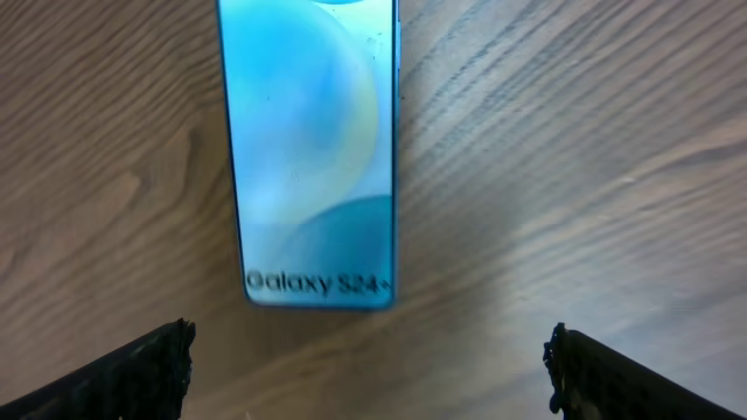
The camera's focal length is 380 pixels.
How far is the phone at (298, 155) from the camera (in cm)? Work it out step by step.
Real span ≈ 7.4 cm
Opposite edges: (231, 155), (396, 155)
Span in the image = 396 - 231 = 165 px
Depth = focal length * real span / span in the image = 380 * 7.4 / 165 = 17.0 cm
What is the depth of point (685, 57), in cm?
15.5
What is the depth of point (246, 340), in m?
0.205
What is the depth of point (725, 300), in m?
0.181
